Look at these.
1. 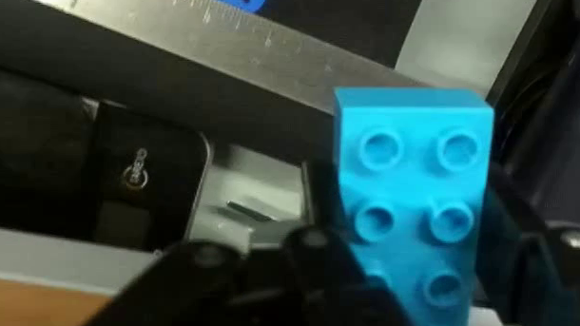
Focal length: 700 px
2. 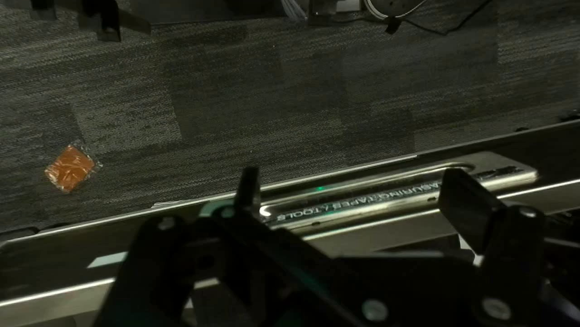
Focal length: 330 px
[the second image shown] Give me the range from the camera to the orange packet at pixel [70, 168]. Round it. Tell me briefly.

I'd estimate 101 cm.

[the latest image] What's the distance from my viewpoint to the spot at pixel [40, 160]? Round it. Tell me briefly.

Estimated at 101 cm.

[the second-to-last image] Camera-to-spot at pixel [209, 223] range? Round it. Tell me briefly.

That's 33 cm.

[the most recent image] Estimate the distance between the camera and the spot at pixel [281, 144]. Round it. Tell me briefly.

It's roughly 102 cm from the lens.

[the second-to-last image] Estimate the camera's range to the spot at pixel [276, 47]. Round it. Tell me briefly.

About 29 cm from the camera.

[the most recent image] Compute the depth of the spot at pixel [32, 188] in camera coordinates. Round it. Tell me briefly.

The depth is 103 cm.

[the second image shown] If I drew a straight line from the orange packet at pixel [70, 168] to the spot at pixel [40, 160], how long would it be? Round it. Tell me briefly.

I'd say 9 cm.

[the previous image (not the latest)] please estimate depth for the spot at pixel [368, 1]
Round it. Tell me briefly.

The depth is 29 cm.

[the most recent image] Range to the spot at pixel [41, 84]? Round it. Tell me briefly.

95 cm or so.

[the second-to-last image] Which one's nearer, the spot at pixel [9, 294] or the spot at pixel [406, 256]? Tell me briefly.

The spot at pixel [406, 256] is the nearer one.

